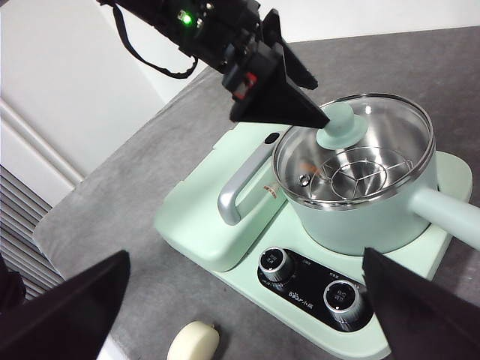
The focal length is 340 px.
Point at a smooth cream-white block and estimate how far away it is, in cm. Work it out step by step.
Position in the image: (196, 343)
Endpoints: (173, 340), (218, 340)
Size in the image = 218 - 173 = 45 px
True size: about 5.3 cm
Depth = focal length * true size / size in the image = 340 * 5.3 / 45 = 40.0 cm
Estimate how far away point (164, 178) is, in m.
0.72
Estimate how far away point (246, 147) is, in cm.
50.8
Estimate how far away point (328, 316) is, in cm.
32.0
